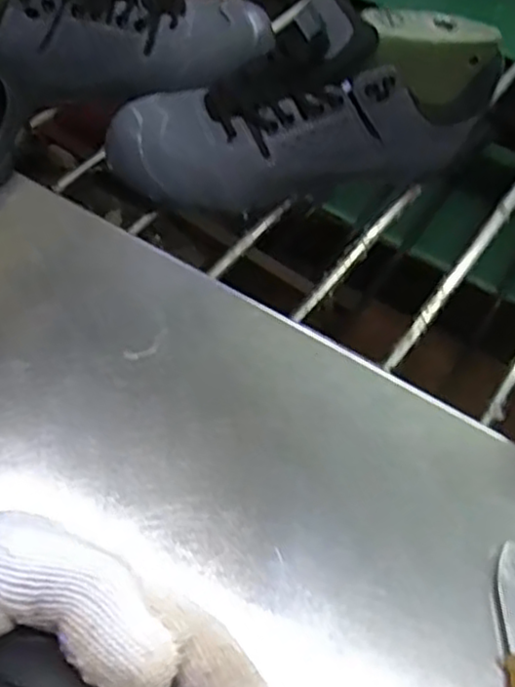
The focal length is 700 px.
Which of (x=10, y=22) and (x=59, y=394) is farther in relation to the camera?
(x=10, y=22)

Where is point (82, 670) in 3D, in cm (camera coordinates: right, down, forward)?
(-5.0, 9.3, 19.5)

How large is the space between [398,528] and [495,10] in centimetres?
61.5

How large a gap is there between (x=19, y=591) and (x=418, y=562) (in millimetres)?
213

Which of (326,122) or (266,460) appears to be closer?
(266,460)

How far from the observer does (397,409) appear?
41.0cm

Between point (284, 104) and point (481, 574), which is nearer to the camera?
point (481, 574)

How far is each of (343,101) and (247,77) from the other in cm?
6.7

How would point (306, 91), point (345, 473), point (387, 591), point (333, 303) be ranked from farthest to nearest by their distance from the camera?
point (333, 303)
point (306, 91)
point (345, 473)
point (387, 591)

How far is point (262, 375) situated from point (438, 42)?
26.2cm

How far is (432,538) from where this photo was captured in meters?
0.359

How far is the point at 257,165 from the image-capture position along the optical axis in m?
0.497

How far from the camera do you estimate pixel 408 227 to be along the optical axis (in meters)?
0.984

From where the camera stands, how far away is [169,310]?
44.2 cm

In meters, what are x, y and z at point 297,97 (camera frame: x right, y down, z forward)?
(0.027, -0.164, 0.480)

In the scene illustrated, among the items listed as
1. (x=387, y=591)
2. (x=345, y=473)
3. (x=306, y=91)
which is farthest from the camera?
(x=306, y=91)

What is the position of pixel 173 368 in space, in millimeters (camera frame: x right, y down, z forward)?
(-50, 15, 417)

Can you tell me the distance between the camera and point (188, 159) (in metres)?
0.495

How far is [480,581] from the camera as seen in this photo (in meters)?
0.347

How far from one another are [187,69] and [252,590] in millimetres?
420

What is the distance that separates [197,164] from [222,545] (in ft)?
0.889

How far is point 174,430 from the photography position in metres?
0.388

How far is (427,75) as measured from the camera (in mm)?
504
